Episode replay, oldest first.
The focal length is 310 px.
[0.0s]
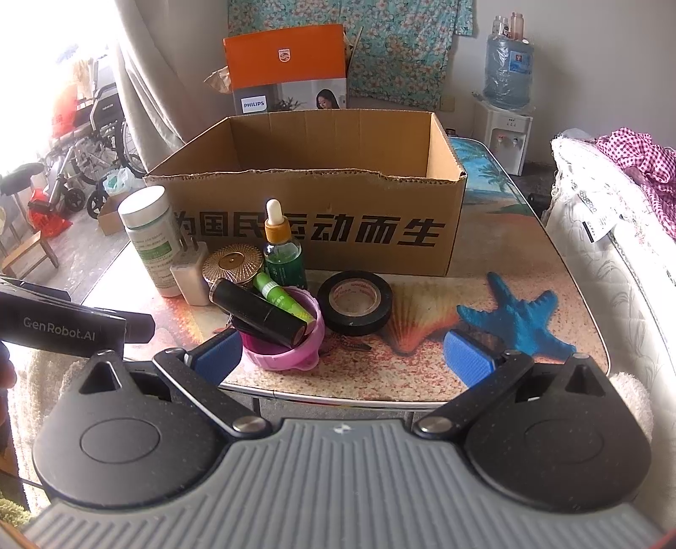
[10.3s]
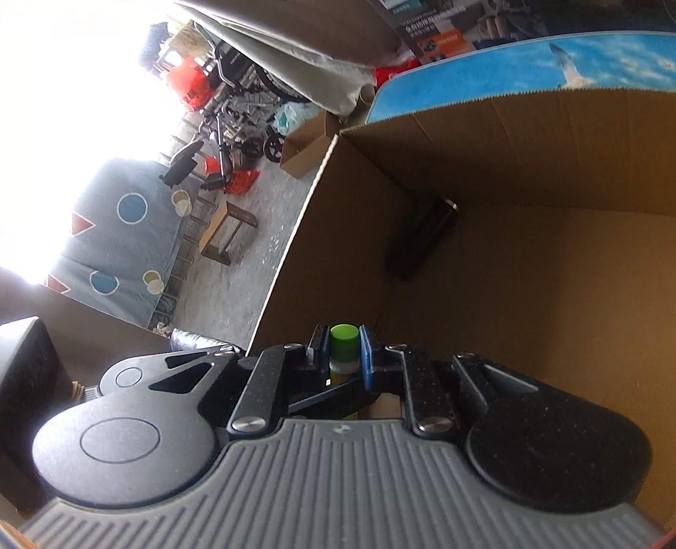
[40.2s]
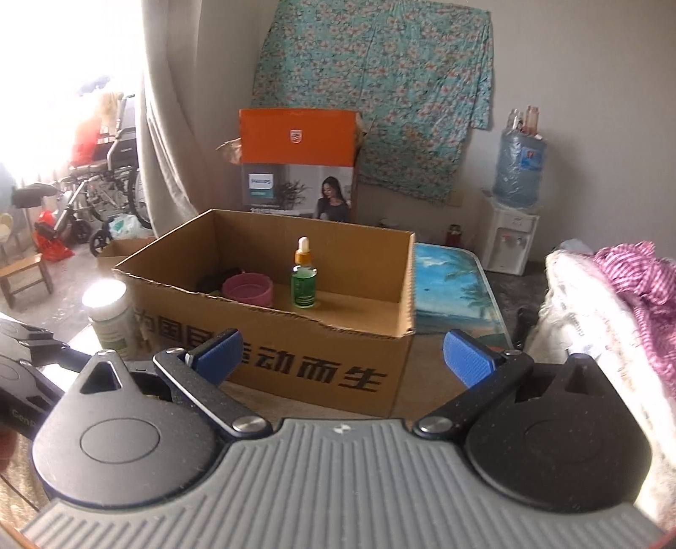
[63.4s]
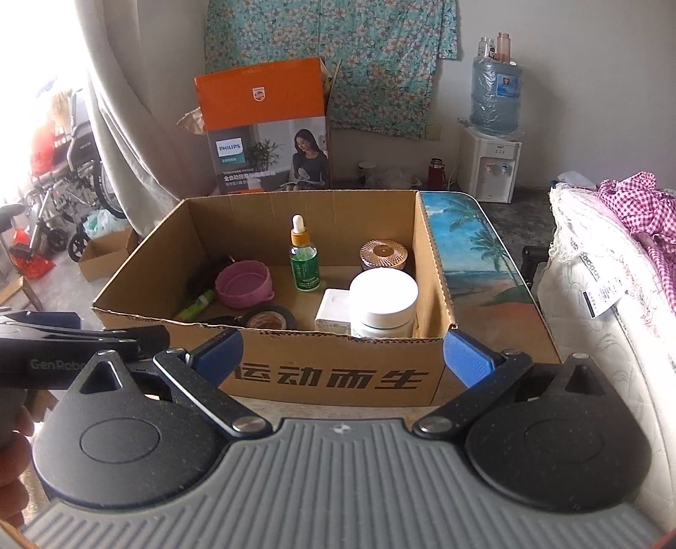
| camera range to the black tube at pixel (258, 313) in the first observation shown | 22.5 cm |
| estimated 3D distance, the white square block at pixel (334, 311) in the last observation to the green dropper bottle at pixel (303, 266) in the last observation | 7.3 cm |
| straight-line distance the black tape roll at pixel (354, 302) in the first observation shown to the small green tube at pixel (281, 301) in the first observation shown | 7.0 cm |
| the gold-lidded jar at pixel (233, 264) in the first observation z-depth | 27.6 cm |
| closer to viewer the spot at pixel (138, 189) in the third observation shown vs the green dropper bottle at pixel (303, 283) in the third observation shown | The green dropper bottle at pixel (303, 283) in the third observation shown |
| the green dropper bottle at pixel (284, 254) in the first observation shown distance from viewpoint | 26.7 cm |
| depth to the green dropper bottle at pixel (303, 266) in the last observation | 37.6 cm |
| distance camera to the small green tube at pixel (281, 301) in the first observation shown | 24.9 cm |
